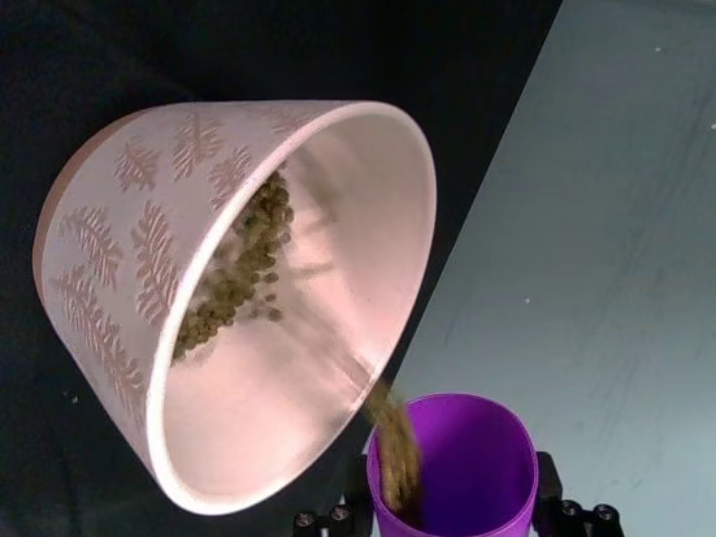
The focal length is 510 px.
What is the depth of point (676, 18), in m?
0.714
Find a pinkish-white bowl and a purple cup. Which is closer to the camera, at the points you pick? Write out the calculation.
Pinkish-white bowl: pixel (122, 278), depth ≈ 11.1 cm
Purple cup: pixel (455, 486), depth ≈ 17.0 cm
Comparison: 11.1 < 17.0
Closer to the camera: pinkish-white bowl
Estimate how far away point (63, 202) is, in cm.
13.5
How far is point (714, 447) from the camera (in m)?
0.639
